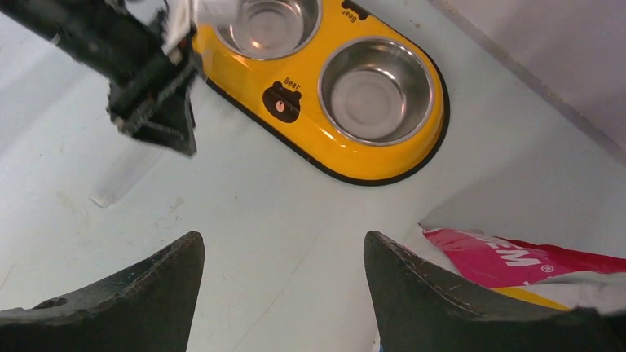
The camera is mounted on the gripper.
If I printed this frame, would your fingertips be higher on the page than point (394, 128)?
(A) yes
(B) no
B
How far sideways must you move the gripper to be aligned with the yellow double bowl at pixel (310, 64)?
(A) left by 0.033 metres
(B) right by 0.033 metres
B
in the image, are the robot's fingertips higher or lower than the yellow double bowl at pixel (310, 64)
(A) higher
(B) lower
B
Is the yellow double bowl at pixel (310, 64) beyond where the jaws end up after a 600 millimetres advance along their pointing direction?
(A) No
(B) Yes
A
